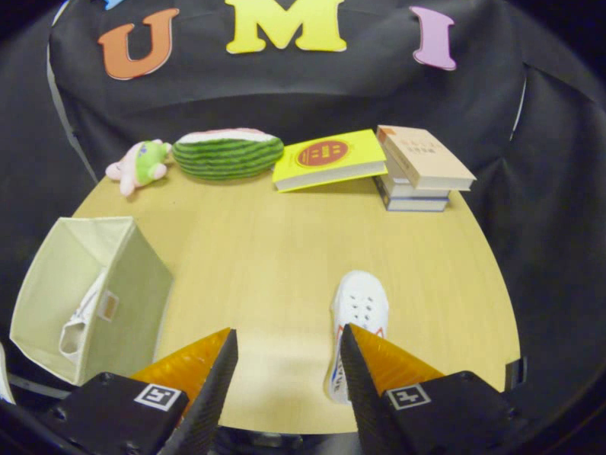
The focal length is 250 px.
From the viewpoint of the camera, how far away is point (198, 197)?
566mm

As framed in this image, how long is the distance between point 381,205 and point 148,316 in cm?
54.8

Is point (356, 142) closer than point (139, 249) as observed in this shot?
No

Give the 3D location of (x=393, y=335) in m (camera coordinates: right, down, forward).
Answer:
(0.149, 0.196, 0.336)

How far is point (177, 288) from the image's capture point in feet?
1.249

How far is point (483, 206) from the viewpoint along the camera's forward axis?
0.850 meters

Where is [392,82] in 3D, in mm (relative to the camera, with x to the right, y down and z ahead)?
(294, -524, 605)

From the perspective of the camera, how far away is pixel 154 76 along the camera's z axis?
0.536 metres

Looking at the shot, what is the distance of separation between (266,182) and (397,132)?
1.351ft

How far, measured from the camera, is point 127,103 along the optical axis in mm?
589

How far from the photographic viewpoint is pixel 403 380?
7.8 centimetres

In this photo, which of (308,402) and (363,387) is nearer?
(363,387)

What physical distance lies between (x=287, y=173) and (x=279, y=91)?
0.346 meters

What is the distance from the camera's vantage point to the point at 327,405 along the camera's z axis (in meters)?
0.252

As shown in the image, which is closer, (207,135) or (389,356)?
(389,356)

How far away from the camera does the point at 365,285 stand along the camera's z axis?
0.364 metres

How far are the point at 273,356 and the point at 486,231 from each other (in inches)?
38.52

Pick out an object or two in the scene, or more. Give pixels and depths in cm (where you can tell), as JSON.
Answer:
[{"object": "small plush toy", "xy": [140, 165], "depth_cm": 53.9}, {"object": "watermelon-slice cushion", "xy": [227, 154], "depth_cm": 52.8}, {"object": "pale green fabric storage box", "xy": [96, 298]}, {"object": "wooden table", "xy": [263, 260], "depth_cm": 43.9}, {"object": "white shoe", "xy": [79, 327]}, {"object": "yellow book", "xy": [329, 158], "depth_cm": 56.3}]
